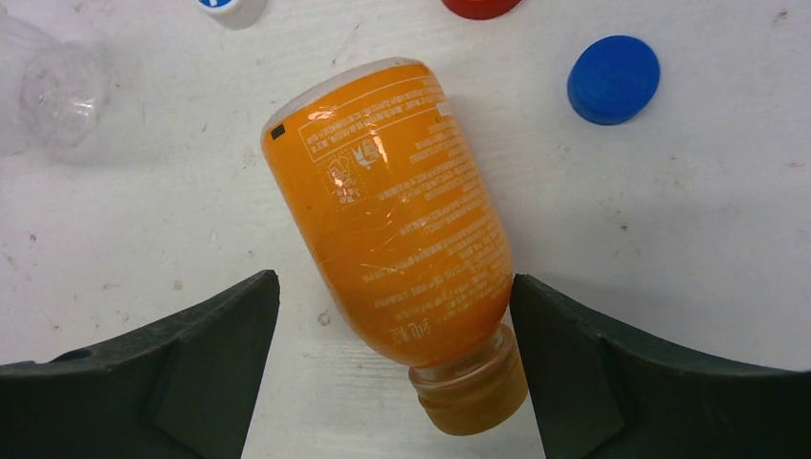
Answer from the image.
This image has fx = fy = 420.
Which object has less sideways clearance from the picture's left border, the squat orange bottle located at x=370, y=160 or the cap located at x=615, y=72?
The squat orange bottle.

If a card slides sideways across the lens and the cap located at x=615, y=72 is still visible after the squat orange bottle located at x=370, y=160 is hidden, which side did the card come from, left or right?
Left.

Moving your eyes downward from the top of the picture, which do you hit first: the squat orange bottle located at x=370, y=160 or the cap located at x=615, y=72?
The cap.

